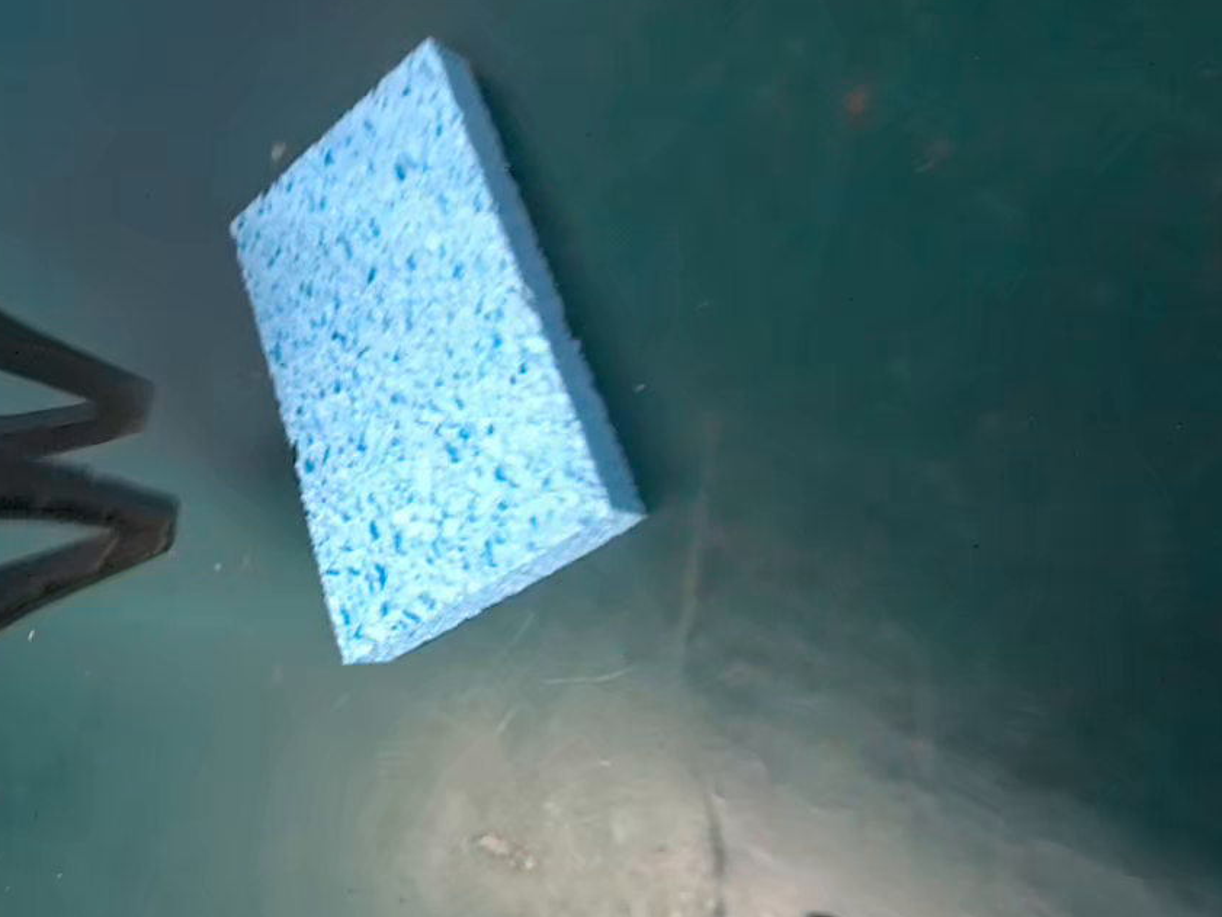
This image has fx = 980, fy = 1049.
[request] How long would the blue sponge be if I held it up to a ruler? (in centimetres) No need to be exact.
[reply] approx. 12 centimeters
[request] What is the depth value of the blue sponge? (in centimetres) No need to be exact.
[reply] approx. 22 centimeters
